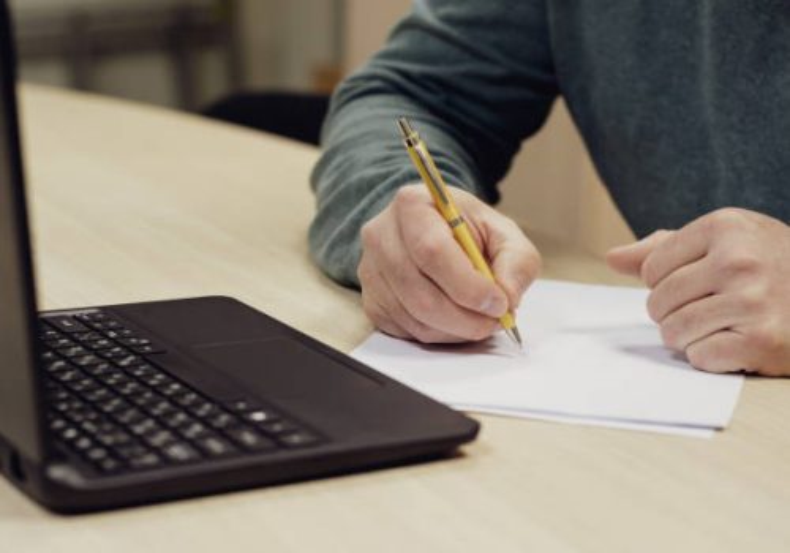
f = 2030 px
**How far off is the sheet of white paper at pixel (x=568, y=364) from the surface at (x=105, y=356)? Reply in plain English.**
26 cm

**Depth to the pen at pixel (x=451, y=212), please. Reply in plain English.**
That's 116 cm.

**Say whether the sheet of white paper at pixel (x=568, y=364) is located less than 64 cm from the camera that shot this. Yes or no?**
no

**What distance separates the surface at (x=430, y=425) from the pen at pixel (x=451, y=212)? Reply in plain English.**
My estimate is 19 cm.

**The surface at (x=430, y=425) and the surface at (x=759, y=196): which of them is farther from the lens? Reply in plain English.**
the surface at (x=759, y=196)

